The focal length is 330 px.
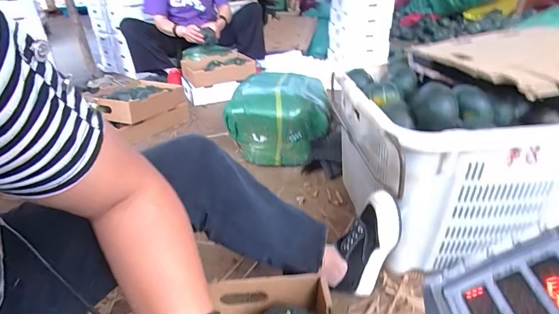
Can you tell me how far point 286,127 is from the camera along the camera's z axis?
1.03m

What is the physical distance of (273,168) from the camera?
1.10 m

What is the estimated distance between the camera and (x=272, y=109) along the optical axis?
101.6 cm

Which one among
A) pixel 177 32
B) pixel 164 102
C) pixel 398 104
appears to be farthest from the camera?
pixel 177 32

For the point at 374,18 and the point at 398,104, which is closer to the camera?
the point at 398,104

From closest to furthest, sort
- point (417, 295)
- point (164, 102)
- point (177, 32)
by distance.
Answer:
point (417, 295)
point (164, 102)
point (177, 32)

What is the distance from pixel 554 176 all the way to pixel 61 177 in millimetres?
724

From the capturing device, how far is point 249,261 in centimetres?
77.3

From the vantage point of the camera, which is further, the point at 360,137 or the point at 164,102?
the point at 164,102

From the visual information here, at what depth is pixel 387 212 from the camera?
0.64 metres

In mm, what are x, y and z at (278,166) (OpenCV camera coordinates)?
(-3, 30, 1107)

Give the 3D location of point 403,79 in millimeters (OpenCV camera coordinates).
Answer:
(292, -181, 786)

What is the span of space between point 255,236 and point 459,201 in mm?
378

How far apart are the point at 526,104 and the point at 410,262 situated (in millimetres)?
387

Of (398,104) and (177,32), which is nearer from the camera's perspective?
(398,104)

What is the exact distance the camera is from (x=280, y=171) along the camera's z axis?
1.09 meters

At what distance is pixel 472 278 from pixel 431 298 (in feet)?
0.15

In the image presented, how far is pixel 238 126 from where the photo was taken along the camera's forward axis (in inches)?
41.45

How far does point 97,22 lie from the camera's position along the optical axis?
2059 millimetres

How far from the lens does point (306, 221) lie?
614mm

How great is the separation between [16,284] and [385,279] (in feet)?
2.08

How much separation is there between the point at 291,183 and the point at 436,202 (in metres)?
0.48

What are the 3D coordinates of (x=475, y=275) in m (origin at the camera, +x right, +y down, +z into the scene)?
(0.189, 0.114, 0.323)
